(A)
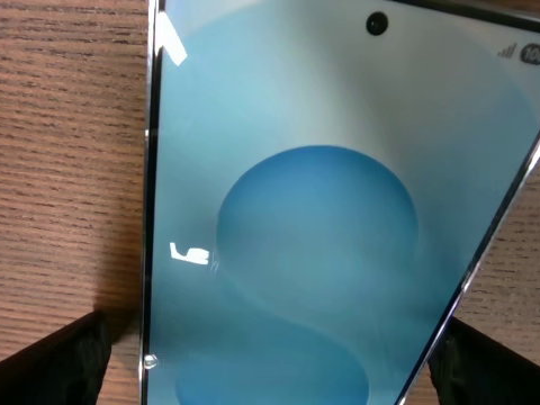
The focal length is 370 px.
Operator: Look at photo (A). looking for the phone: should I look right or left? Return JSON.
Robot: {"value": "right"}
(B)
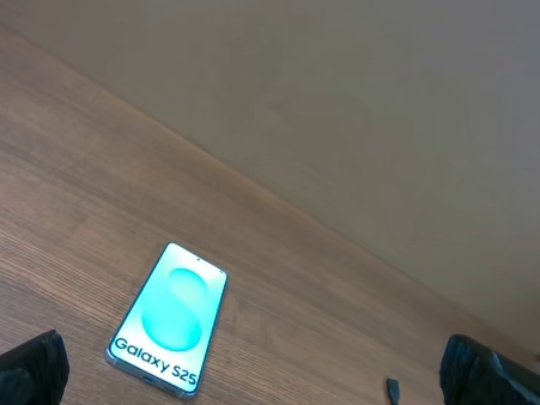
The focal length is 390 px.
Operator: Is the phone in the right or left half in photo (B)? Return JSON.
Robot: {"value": "left"}
